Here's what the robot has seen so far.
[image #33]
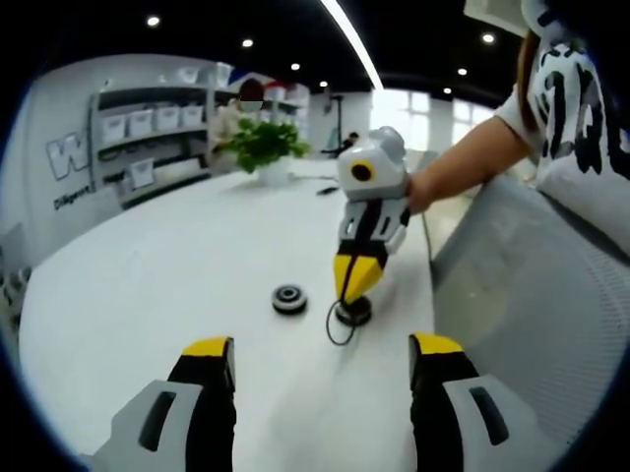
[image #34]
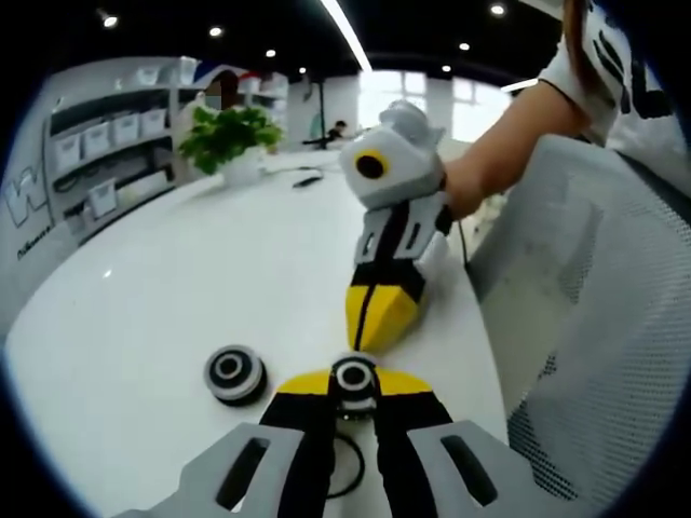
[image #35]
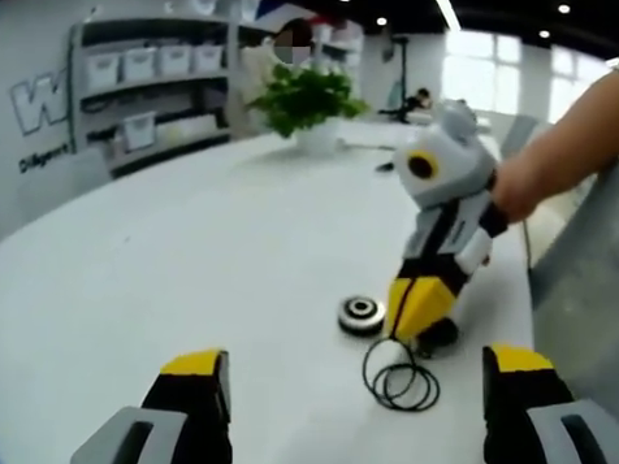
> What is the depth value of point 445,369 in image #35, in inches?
Approx. 7 inches.
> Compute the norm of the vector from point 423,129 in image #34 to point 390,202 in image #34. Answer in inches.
Approx. 3 inches.
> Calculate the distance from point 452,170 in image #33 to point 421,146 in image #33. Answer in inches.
Approx. 187 inches.
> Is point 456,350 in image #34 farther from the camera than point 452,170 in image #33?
No.
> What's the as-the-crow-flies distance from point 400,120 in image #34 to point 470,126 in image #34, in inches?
Approx. 199 inches.
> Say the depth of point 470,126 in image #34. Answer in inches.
Approx. 142 inches.
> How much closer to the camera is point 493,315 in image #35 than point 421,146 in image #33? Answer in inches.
147 inches.
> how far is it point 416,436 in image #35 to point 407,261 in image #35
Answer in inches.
Approx. 6 inches.
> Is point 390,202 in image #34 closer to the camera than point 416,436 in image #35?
No.
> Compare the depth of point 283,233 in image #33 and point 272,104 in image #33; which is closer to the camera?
Point 283,233 in image #33.
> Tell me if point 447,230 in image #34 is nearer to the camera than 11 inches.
Yes.
